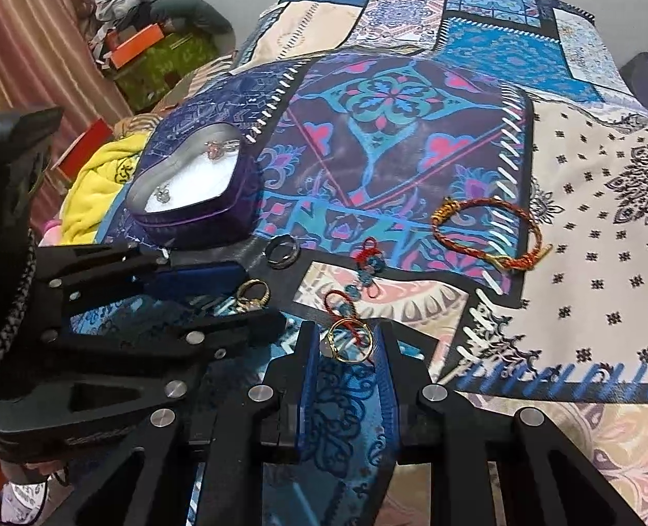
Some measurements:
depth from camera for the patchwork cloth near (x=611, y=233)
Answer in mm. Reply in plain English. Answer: From where the picture was taken, the patchwork cloth near (x=611, y=233) is about 112 mm away.
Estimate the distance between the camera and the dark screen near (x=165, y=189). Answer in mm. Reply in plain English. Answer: No dark screen in view, so I can't say.
